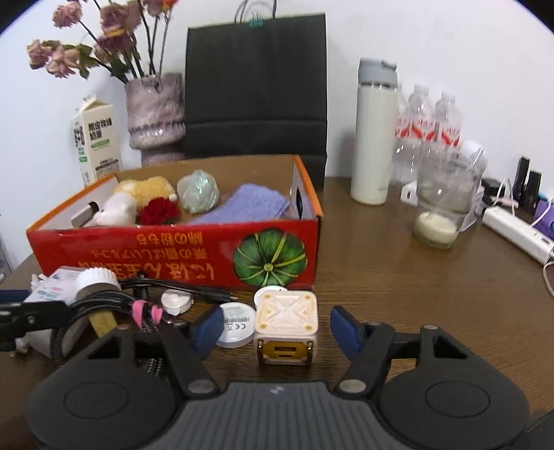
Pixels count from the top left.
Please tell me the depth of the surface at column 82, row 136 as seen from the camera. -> Somewhere near 13.0in.
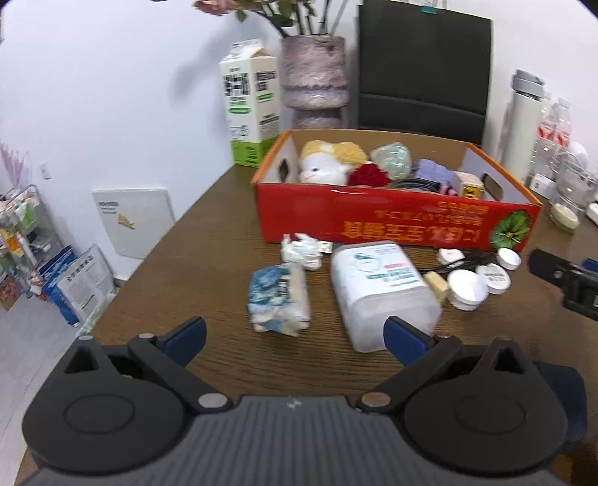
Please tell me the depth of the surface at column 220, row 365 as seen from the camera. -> Somewhere near 7.4in.
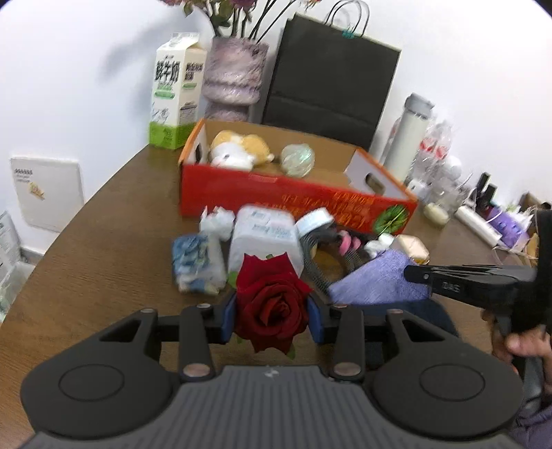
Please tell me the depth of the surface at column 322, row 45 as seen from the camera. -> Somewhere near 16.7in.
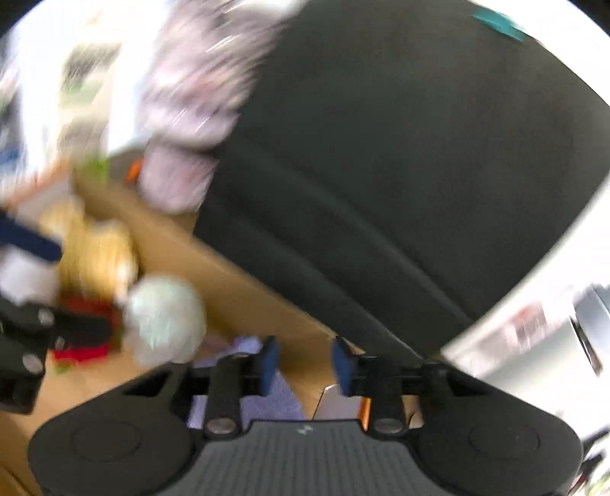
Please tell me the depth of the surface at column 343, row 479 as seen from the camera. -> Somewhere near 1.6in.
